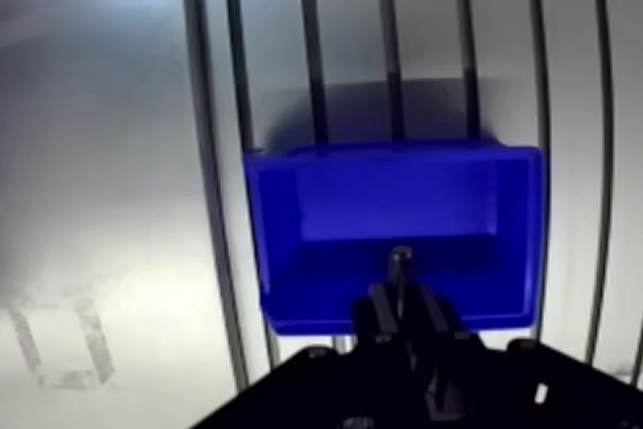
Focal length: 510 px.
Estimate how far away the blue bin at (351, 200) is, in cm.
30.0
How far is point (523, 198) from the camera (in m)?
0.264
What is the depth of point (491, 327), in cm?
27.4
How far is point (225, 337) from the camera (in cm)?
36.5
